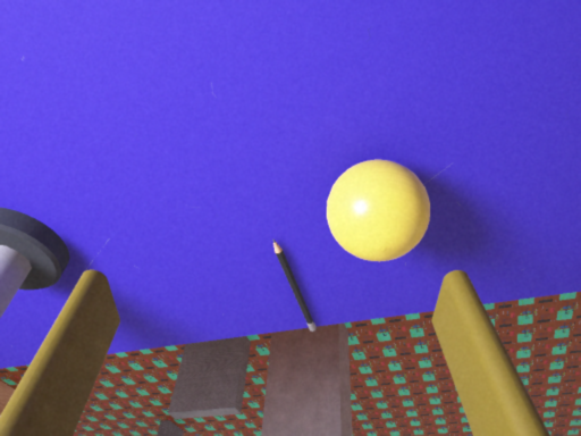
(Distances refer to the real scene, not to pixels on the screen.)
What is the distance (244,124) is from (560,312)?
2.173m

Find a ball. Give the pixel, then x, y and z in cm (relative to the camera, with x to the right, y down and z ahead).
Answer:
(378, 210), at (5.1, -0.4, 25.1)

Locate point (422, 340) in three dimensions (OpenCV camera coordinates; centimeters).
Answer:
(68.0, 62.7, 220.7)

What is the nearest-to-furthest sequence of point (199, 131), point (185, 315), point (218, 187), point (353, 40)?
1. point (353, 40)
2. point (199, 131)
3. point (218, 187)
4. point (185, 315)

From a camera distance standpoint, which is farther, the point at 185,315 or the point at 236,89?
the point at 185,315

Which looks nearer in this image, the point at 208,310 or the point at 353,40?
the point at 353,40

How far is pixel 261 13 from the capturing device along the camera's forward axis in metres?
0.233

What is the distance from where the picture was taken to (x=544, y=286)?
0.381 meters

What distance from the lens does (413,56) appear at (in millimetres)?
245

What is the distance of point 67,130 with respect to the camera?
29.4 cm

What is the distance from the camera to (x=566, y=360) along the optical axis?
226.4 centimetres

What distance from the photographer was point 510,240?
34.3 centimetres

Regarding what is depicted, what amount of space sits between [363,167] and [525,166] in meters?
0.118

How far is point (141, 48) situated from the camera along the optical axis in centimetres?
25.1

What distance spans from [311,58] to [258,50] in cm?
3.1

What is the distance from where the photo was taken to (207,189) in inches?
12.76

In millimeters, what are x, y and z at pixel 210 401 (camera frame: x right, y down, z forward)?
(-384, 879, 2061)

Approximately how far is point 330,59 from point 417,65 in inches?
1.97

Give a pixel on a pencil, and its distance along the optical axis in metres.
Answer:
(294, 285), 0.390 metres
